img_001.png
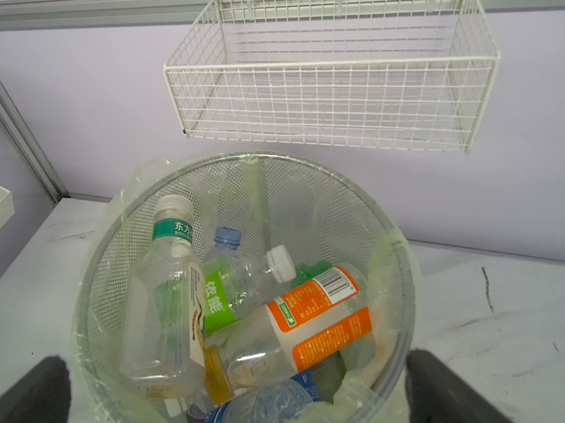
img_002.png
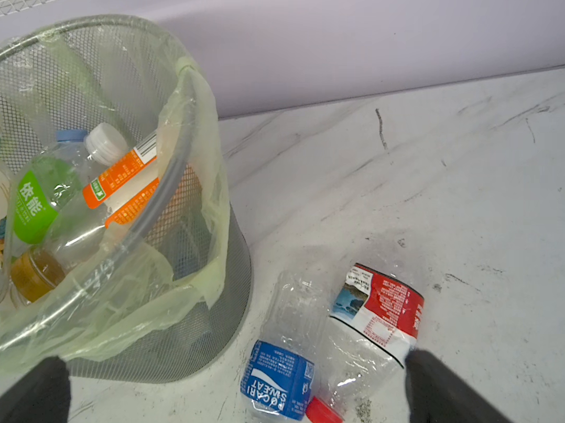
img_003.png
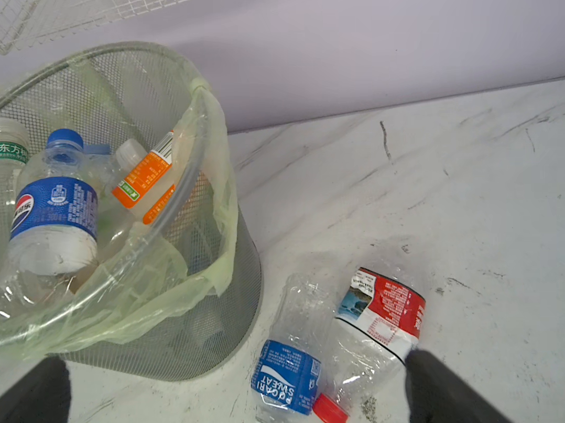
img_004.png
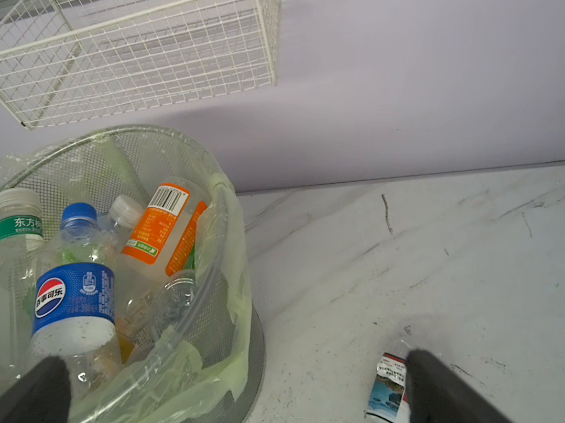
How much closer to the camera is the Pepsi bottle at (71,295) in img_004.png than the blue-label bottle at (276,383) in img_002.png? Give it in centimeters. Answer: 7
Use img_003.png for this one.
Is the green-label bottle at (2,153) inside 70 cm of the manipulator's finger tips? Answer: yes
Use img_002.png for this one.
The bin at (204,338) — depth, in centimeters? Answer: 34
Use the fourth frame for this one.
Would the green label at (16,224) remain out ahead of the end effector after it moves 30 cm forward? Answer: no
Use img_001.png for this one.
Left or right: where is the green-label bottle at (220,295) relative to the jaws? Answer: left
